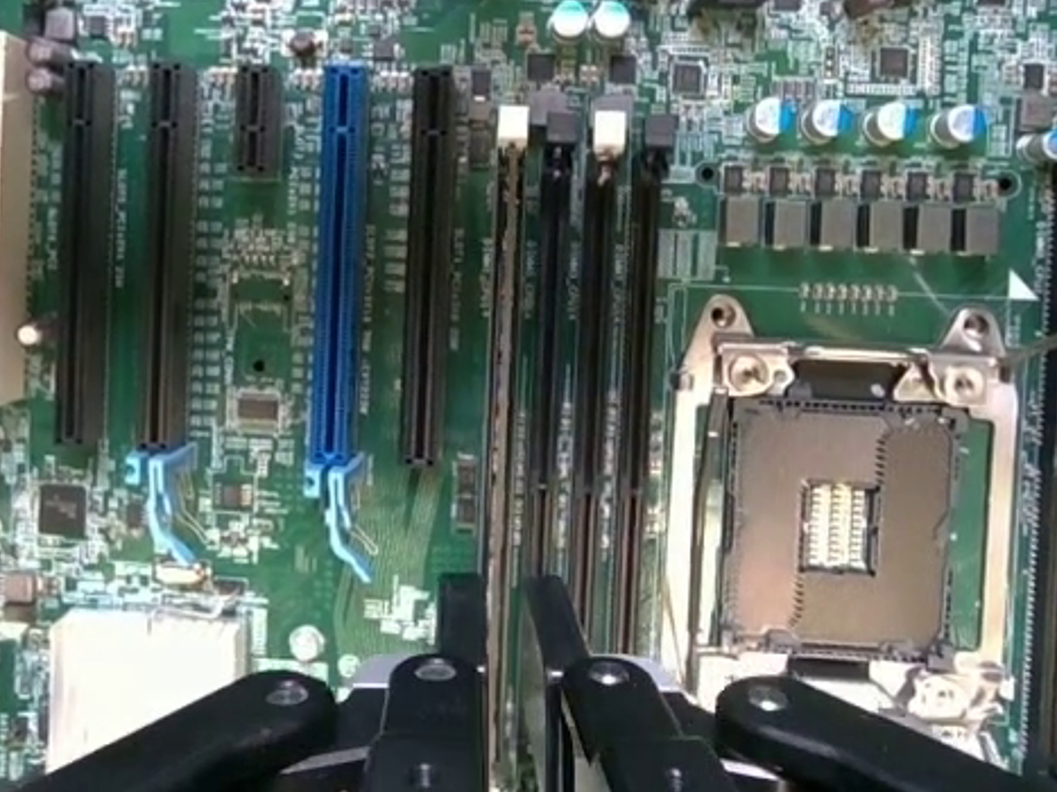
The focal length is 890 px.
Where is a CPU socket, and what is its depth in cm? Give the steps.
Position in the image: (836, 505)
Edges: (671, 505), (1012, 521)
Size in the image = √((1012 − 671)² + (521 − 505)²) = 341 px
Actual size ≈ 7.7 cm
Depth = focal length × actual size / size in the image = 890 × 7.7 / 341 = 20.1 cm
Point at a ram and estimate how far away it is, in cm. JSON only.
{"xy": [501, 394], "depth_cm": 20.8}
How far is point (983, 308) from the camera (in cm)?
20.1
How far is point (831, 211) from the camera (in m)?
0.198
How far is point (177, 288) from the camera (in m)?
0.207
